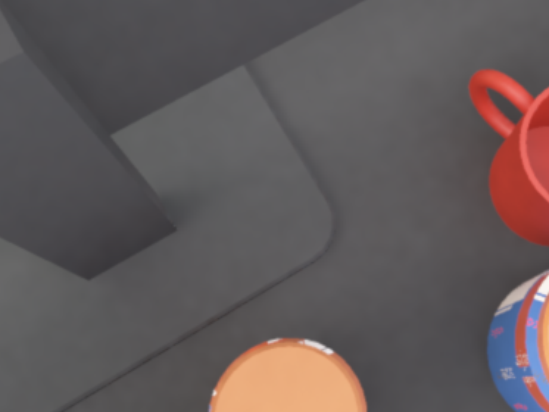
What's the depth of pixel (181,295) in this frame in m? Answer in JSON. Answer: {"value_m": 0.504}
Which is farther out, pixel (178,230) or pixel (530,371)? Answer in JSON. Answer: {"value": "pixel (178,230)"}
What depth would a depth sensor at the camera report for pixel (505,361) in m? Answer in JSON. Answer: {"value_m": 0.446}
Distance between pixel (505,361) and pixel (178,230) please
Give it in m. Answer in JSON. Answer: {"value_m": 0.196}
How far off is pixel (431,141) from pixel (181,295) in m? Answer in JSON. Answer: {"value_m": 0.171}
